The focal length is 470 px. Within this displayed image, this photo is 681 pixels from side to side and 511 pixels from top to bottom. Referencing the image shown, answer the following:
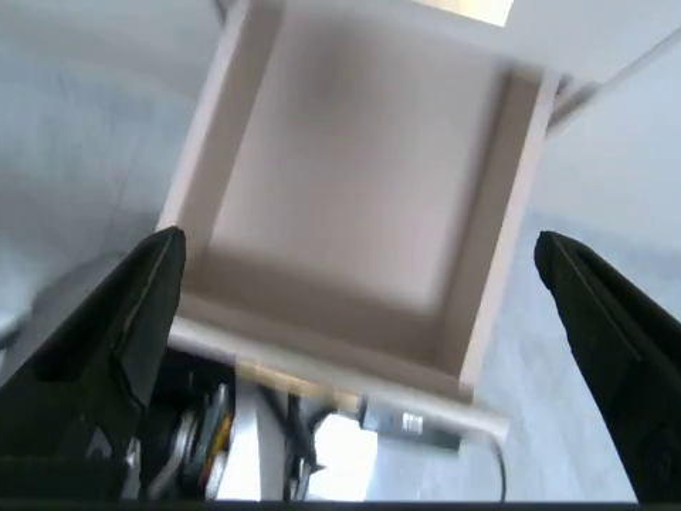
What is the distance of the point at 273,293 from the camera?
2.031 feet

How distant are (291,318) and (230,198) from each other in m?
0.181

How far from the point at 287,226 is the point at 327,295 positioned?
0.108 meters

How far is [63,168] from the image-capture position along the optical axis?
100.7 centimetres

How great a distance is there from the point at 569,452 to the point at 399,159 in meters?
0.738

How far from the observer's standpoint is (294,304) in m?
0.619

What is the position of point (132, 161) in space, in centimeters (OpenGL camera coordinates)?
(-45.5, 20.6, -100.4)

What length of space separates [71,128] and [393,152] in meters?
0.784

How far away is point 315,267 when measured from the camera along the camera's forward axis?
0.623 metres

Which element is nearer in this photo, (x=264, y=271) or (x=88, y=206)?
(x=264, y=271)

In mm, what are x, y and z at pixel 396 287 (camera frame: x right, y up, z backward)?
(75, -44, -628)

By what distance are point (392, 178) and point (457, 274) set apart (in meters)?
0.153

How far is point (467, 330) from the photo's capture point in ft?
1.690

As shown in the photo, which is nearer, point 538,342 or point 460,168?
point 460,168

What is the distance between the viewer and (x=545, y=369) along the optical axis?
94.8 centimetres

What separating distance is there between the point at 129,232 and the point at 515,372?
866 millimetres

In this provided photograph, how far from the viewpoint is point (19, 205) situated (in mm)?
1003

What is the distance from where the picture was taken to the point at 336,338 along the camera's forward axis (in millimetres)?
599

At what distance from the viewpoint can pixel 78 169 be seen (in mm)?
1006

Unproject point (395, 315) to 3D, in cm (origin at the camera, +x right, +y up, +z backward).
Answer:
(7.3, -8.1, -62.3)

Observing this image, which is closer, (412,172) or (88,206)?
(412,172)
